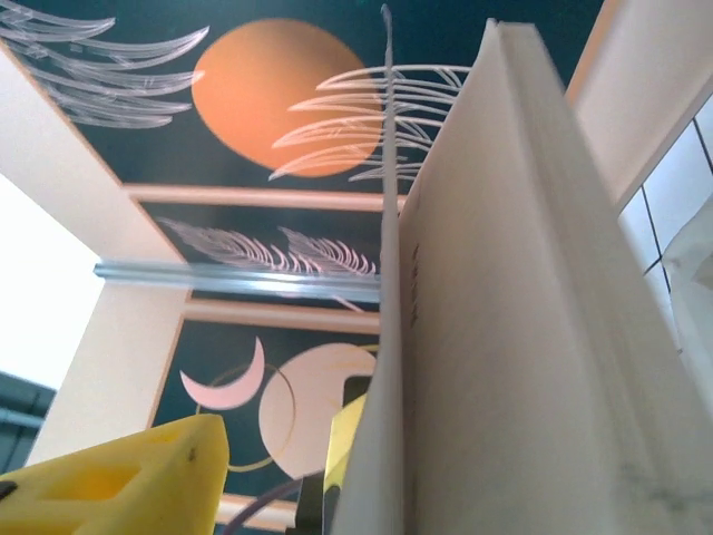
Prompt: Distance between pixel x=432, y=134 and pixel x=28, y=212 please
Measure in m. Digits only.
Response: 0.751

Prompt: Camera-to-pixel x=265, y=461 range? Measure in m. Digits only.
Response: 0.759

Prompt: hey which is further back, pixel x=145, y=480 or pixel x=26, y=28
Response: pixel x=26, y=28

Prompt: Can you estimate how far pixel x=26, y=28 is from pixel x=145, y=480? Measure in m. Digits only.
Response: 0.591

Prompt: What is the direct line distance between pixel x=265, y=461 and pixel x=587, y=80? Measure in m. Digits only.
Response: 0.726

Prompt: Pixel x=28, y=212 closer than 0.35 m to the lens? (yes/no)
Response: no

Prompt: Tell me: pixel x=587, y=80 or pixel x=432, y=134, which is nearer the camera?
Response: pixel x=587, y=80

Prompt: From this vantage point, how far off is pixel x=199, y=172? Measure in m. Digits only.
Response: 0.646

